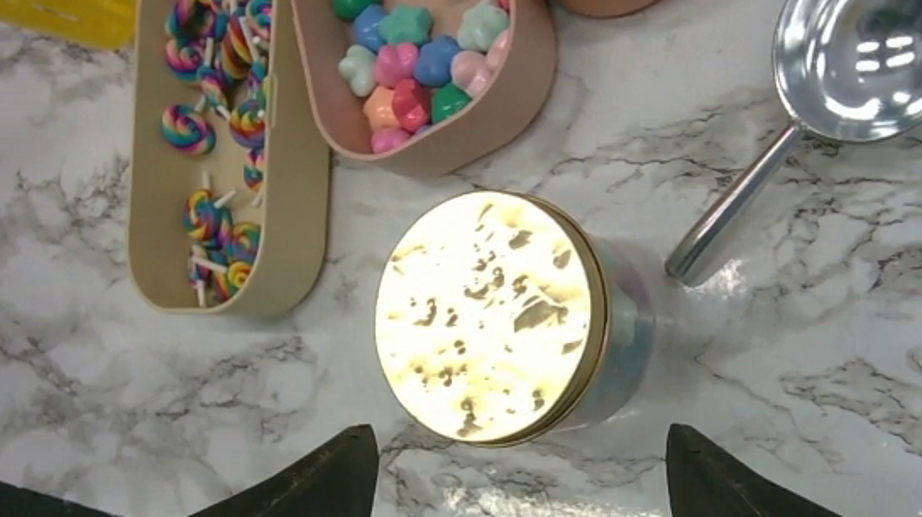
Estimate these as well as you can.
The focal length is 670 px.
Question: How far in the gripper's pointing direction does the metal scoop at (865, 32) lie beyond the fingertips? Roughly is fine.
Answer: 0.13m.

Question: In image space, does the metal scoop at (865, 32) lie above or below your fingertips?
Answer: Above.

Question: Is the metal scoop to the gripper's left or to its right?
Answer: Right.

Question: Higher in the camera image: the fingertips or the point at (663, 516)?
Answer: The fingertips.

